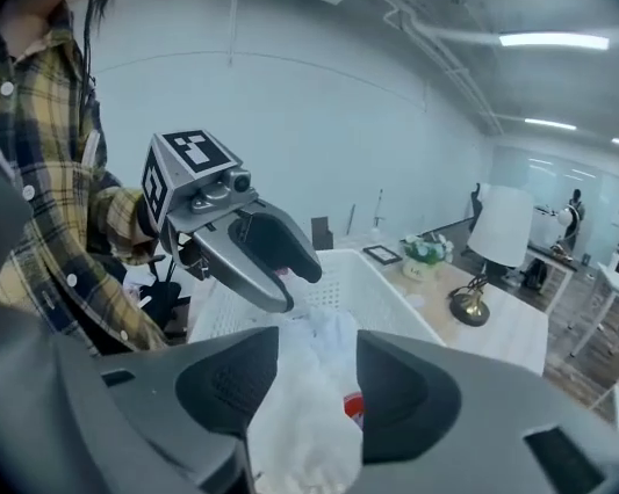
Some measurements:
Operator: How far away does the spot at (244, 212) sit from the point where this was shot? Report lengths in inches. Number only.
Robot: 6.6
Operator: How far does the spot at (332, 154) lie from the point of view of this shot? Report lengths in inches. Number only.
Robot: 61.3
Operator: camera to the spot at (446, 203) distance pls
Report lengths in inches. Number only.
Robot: 109.2
